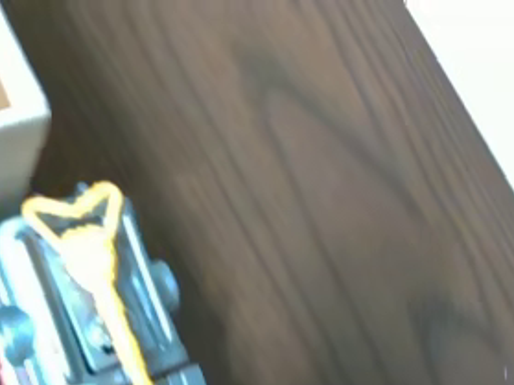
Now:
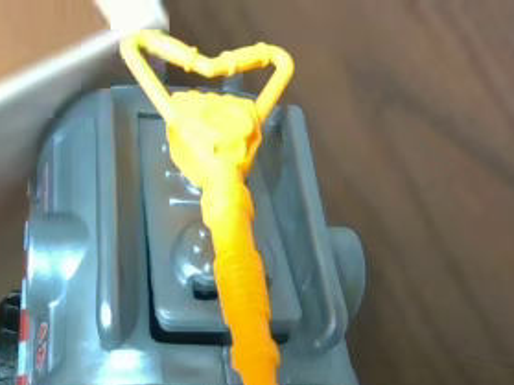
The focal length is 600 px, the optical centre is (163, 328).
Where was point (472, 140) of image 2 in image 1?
[334, 121]
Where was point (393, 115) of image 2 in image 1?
[269, 95]
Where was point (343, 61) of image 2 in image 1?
[229, 44]
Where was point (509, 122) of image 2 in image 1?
[366, 107]
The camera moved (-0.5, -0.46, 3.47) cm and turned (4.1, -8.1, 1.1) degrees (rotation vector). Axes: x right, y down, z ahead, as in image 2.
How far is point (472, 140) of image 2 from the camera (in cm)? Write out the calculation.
Match in image 1: (334, 121)
Lens distortion: small
With the camera's turn undone = (334, 121) rotated by (-4.1, 8.1, -1.1) degrees = (421, 155)
Shift in x = 421 - 472 = -51 px
Pixels from centre = 421 - 163 = 258 px
Depth = (focal length · move right - pixels from centre · move ahead) / shift = (600 · (-0.5) - 258 · 3.47) / (-51) = (-300 - 895.26) / (-51) = -1195.26 / (-51) = 23.4 cm
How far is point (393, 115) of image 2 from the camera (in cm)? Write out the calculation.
Match in image 1: (269, 95)
Lens distortion: small
With the camera's turn undone = (269, 95) rotated by (-4.1, 8.1, -1.1) degrees = (351, 133)
Shift in x = 351 - 393 = -42 px
Pixels from centre = 351 - 163 = 188 px
Depth = (focal length · move right - pixels from centre · move ahead) / shift = (600 · (-0.5) - 188 · 3.47) / (-42) = (-300 - 652.36) / (-42) = -952.36 / (-42) = 22.7 cm
